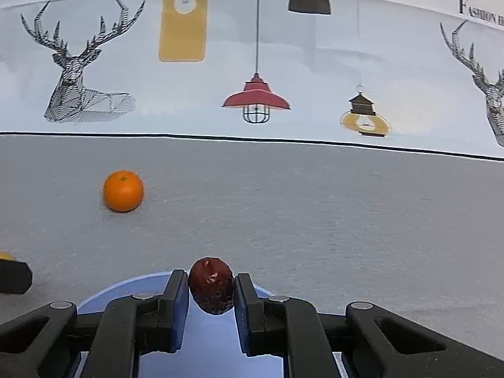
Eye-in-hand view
Carrying the orange @ 121,186 to the red fruit @ 211,277 means a horizontal move to the right in the frame.
To reach the orange @ 121,186, the blue plate @ 211,356 would have to move horizontally in the image, toward the left.
Pushing the red fruit @ 211,277 to the orange @ 121,186 moves it, in depth from the camera, farther
the on-screen vertical direction for getting the orange @ 121,186 to the blue plate @ 211,356 is down
With the red fruit @ 211,277 as reference, camera depth of the blue plate @ 211,356: farther.
Considering only the image's vertical axis, the way the red fruit @ 211,277 lies from the orange @ 121,186 is down.
